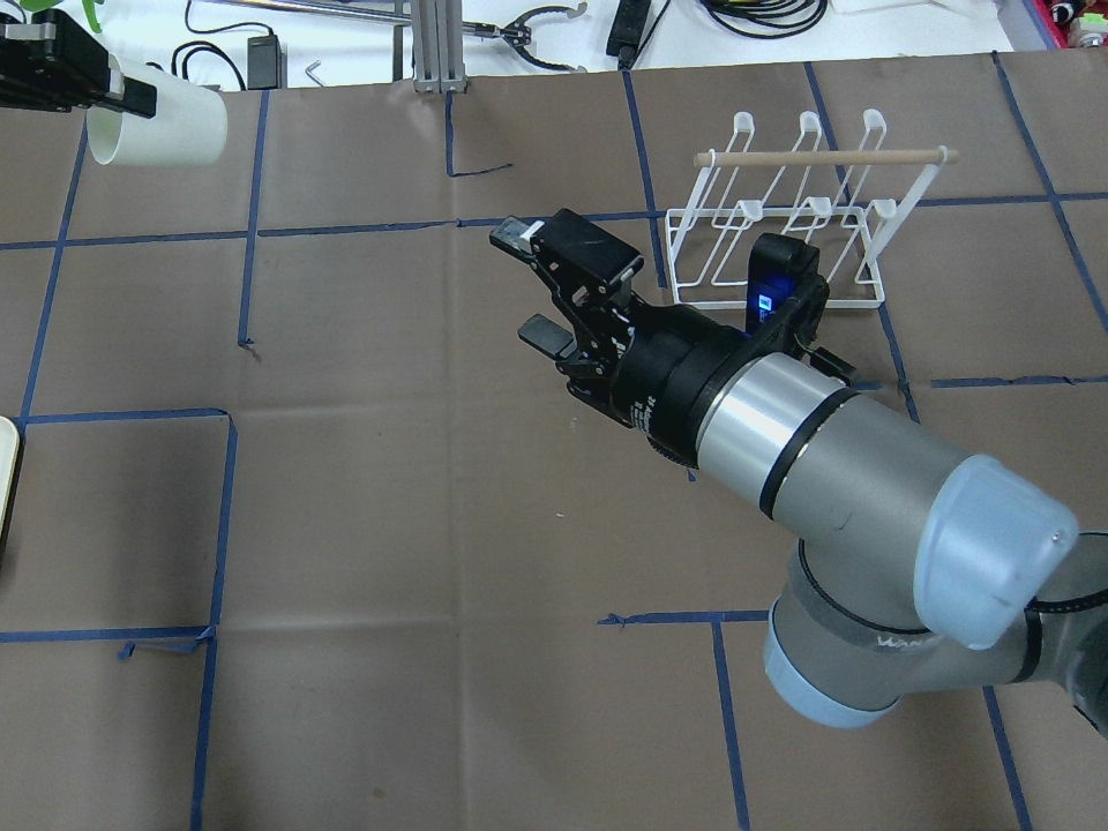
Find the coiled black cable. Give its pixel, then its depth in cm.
(756, 19), 120.8 cm
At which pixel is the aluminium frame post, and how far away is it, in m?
(438, 62), 1.026 m
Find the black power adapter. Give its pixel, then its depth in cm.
(264, 57), 121.4 cm
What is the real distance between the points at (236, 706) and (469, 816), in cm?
23.9
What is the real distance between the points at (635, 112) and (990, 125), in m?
0.43
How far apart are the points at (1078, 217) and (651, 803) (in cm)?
83.5
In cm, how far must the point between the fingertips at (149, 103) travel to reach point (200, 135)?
4.2
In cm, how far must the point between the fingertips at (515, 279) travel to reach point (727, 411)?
18.6
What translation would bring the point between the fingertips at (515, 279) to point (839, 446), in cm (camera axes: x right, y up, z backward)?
13.1, -10.4, 16.7
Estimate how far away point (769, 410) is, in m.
0.39
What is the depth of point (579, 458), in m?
0.85
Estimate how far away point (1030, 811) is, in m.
0.70
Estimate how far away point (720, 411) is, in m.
0.40
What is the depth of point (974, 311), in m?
0.90
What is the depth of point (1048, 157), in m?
0.98
